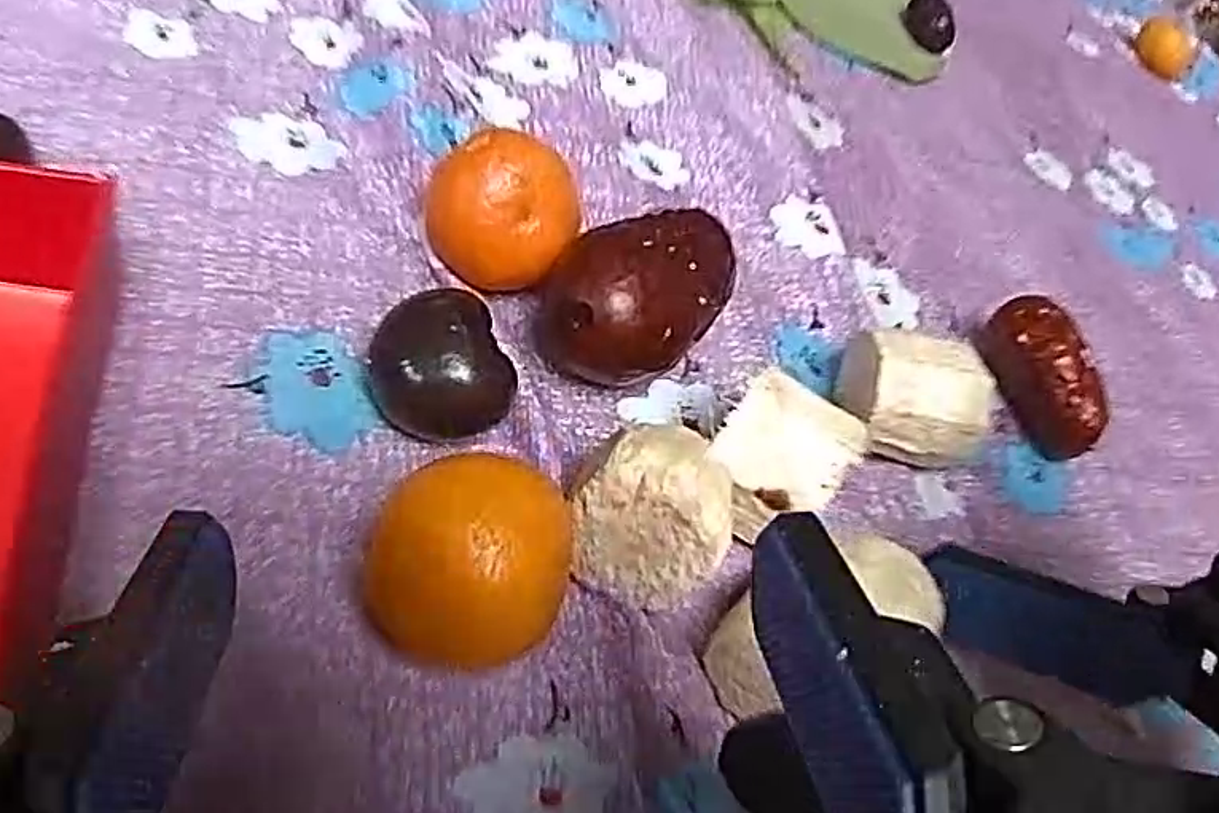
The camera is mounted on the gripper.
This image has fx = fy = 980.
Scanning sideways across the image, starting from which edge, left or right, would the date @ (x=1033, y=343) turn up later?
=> Left.
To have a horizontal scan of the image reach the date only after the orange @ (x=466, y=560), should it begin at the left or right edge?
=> Left.
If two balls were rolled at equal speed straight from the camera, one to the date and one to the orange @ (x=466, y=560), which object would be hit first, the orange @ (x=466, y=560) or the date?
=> The orange.
